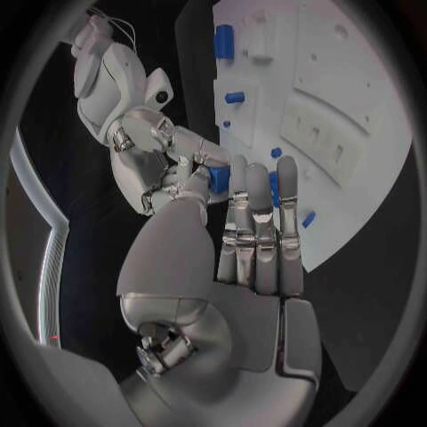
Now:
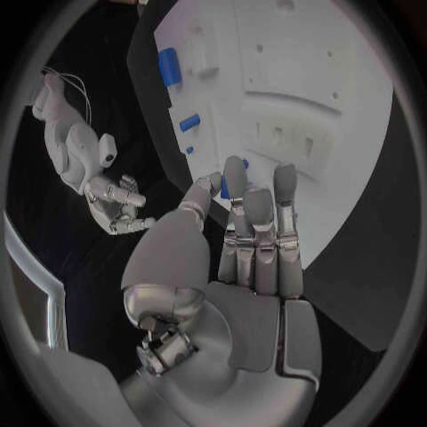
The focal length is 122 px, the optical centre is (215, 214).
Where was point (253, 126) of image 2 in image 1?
[294, 120]
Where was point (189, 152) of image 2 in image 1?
[225, 126]
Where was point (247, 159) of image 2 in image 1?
[282, 149]
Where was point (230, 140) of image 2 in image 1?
[269, 126]
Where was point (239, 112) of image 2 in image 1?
[284, 104]
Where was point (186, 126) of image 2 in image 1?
[229, 100]
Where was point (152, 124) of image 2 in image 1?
[191, 91]
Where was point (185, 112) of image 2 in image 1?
[230, 87]
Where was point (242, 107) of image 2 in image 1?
[287, 100]
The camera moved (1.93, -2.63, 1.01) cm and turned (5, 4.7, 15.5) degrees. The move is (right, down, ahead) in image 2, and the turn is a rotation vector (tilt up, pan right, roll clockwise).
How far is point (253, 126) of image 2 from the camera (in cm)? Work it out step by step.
In image 1: (294, 120)
Lens distortion: too large to triangulate
Depth by eye ≈ 13.4 cm
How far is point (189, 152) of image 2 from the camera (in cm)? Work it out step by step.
In image 1: (225, 126)
Lens distortion: too large to triangulate
Depth by eye ≈ 24.5 cm
